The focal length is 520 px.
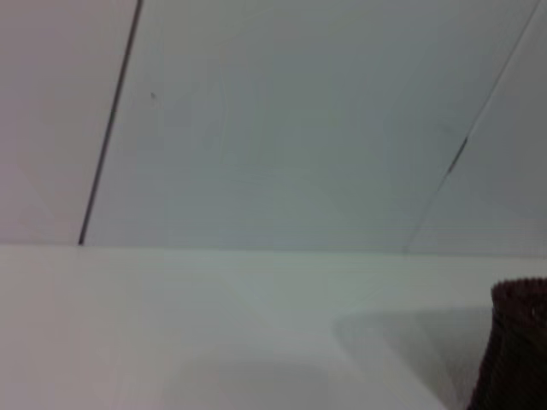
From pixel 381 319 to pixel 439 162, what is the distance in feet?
0.62

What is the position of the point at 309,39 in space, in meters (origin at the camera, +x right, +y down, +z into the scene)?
(0.036, -0.143, 0.446)

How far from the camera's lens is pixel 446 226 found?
2.153 feet

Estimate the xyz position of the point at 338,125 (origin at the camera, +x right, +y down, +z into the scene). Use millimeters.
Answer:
(68, -79, 508)

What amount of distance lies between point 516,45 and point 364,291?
0.972 feet

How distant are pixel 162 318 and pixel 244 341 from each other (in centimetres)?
7.1

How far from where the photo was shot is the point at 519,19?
513 mm

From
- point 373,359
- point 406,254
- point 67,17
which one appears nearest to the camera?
point 67,17

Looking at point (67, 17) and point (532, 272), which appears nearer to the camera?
point (67, 17)

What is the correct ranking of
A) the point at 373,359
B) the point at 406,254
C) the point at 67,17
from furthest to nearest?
the point at 406,254
the point at 373,359
the point at 67,17

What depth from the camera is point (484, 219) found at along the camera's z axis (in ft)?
2.21

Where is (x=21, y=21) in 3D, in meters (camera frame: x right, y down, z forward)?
(-0.157, -0.119, 0.336)

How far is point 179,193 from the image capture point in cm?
48.1

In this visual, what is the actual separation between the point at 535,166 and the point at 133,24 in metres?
0.51

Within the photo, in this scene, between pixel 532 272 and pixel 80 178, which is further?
pixel 532 272

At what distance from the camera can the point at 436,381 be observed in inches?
18.60

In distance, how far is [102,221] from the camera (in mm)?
462

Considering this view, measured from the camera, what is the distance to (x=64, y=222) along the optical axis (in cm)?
44.2

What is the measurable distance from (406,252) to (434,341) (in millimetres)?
156

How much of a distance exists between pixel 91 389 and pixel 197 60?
0.25m

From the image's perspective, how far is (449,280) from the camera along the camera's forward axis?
0.65 metres

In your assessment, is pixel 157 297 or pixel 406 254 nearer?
pixel 157 297

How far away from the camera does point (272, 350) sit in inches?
17.33
